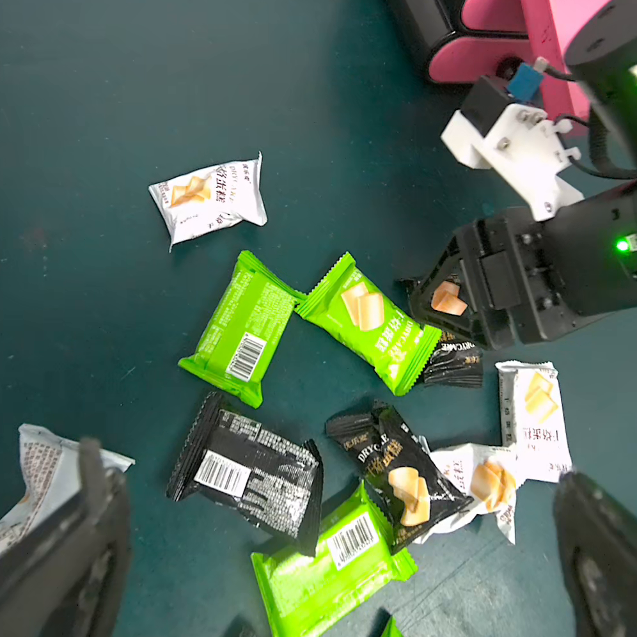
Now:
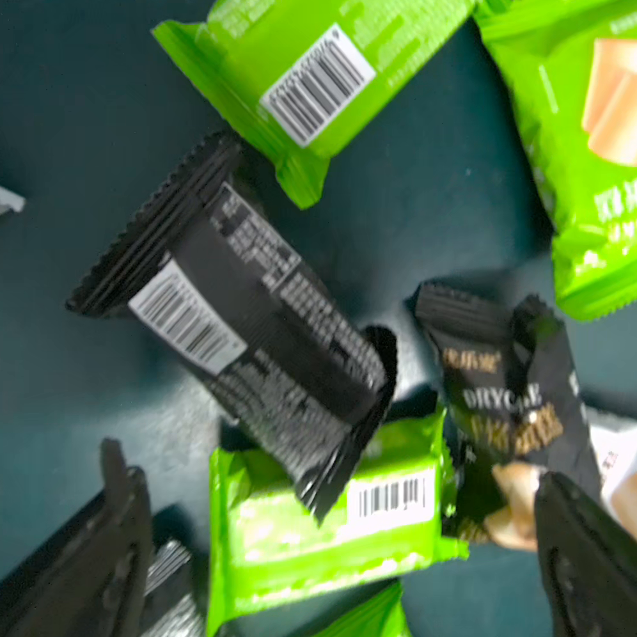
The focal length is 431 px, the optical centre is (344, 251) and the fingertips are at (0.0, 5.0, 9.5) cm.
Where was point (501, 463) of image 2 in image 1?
[385, 477]
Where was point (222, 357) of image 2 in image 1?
[241, 483]
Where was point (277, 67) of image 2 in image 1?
[228, 356]
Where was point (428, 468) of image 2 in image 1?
[363, 512]
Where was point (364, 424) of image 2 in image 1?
[315, 490]
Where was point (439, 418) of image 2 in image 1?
[361, 486]
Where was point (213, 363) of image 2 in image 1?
[238, 490]
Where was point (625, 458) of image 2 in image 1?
[467, 462]
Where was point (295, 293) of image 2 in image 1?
[263, 438]
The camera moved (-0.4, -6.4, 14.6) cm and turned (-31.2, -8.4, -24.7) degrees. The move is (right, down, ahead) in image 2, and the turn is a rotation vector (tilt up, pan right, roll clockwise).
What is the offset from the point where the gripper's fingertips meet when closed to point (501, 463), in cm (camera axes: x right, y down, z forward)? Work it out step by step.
In image 1: (385, 477)
Lens distortion: small
With the camera's turn undone = (385, 477) rotated by (31.2, 8.4, 24.7) degrees = (400, 241)
Disparity in y = 241 - 463 = -222 px
Pixels from centre = 241 - 251 = -10 px
Depth = (focal length * move down - pixels from centre * move ahead) / disparity = (431 * (-6.4) - (-10) * 14.6) / (-222) = (-2758.4 - (-146)) / (-222) = -2612.4 / (-222) = 11.8 cm
Right of the camera ≈ 4.3 cm
Down from the camera ≈ 5.4 cm
Offset = (right, down, depth) - fingertips = (4.3, 5.4, 11.8) - (0.0, 5.0, 9.5) = (4.3, 0.4, 2.3) cm
Is that point where the fingertips would close? no
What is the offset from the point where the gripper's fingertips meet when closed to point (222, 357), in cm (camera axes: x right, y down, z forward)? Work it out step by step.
In image 1: (241, 483)
Lens distortion: small, but non-square pixels can throw off triangulation
Depth by eye ≈ 9.7 cm
Right of the camera ≈ -2.7 cm
Down from the camera ≈ 2.2 cm
Offset = (right, down, depth) - fingertips = (-2.7, 2.2, 9.7) - (0.0, 5.0, 9.5) = (-2.7, -2.8, 0.2) cm
Is that point where the fingertips would close? no
